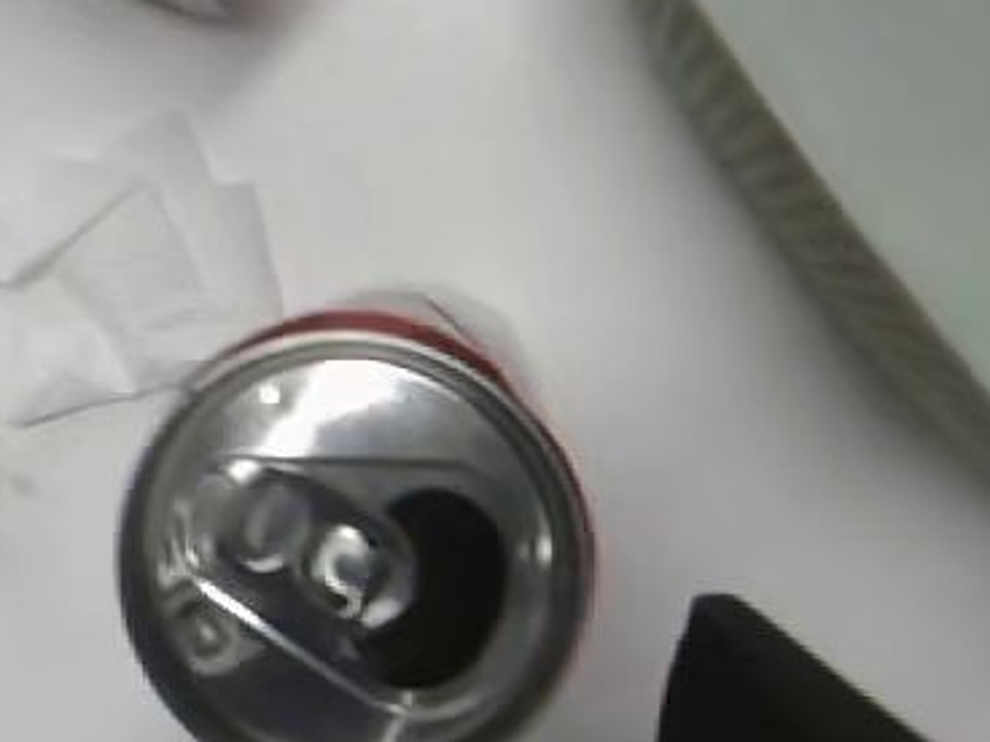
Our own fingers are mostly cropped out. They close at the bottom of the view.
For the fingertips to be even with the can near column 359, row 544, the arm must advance 3 centimeters.
